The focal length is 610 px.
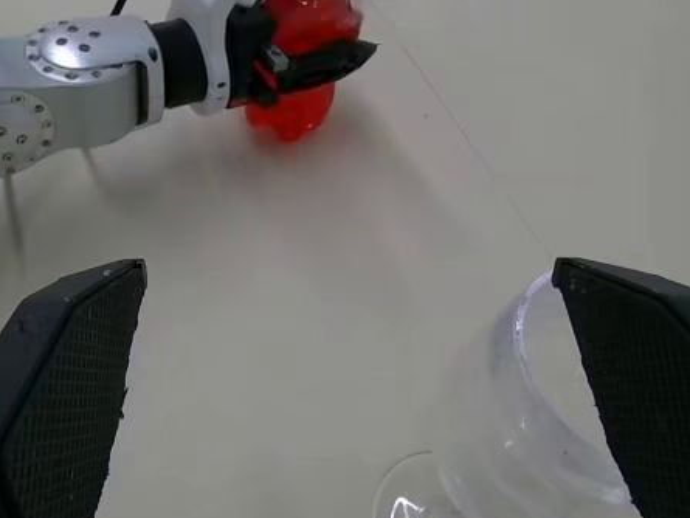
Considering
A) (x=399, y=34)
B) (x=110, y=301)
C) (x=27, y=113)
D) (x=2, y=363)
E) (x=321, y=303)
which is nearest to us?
(x=2, y=363)

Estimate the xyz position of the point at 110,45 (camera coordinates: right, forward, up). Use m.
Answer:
(-0.118, 0.293, 0.108)

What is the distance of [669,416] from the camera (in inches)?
3.13

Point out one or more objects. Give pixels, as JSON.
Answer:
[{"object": "wine glass", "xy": [520, 419]}]

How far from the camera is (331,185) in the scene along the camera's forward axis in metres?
0.409

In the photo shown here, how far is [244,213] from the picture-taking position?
38.5 centimetres

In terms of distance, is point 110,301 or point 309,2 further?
point 309,2

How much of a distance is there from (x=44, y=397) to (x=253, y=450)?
0.252 metres

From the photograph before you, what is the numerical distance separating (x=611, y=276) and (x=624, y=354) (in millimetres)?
11

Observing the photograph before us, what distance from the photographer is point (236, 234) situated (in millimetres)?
375

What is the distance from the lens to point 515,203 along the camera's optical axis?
0.424m

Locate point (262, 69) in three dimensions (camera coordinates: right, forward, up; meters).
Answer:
(-0.046, 0.337, 0.108)

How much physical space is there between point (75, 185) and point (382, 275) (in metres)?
0.203

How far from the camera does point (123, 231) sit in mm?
363

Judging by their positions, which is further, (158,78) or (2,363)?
(158,78)

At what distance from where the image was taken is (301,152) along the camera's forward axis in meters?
0.421

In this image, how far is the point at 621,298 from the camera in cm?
9.0

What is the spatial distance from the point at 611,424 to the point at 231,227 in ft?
1.009
